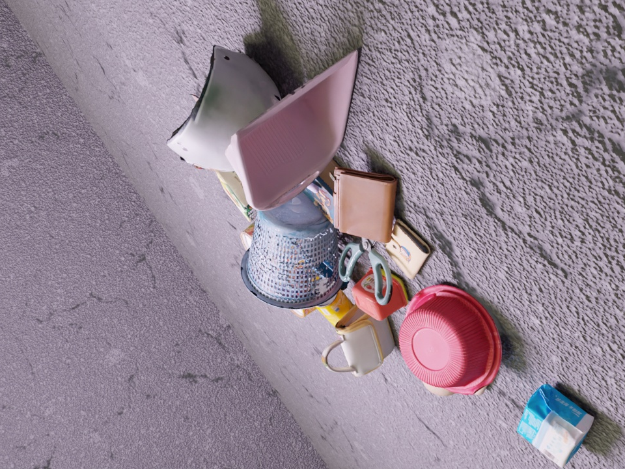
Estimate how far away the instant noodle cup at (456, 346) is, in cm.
100.7
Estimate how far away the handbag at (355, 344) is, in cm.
132.9
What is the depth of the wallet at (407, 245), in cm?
105.0
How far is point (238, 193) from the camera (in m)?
1.403
